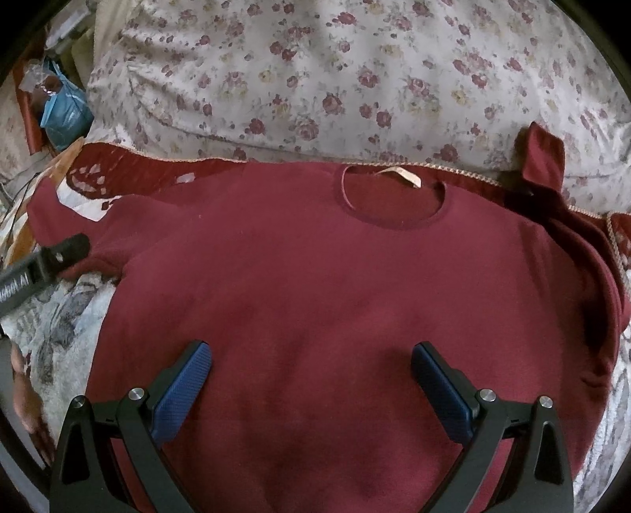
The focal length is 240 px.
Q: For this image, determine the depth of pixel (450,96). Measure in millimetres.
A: 205
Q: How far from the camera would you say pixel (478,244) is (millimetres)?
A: 161
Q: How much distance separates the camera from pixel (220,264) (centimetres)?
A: 15.9
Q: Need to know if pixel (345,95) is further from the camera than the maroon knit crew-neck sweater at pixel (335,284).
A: yes
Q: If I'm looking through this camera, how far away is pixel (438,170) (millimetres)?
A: 256
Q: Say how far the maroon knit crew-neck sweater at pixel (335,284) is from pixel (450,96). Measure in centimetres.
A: 28.3
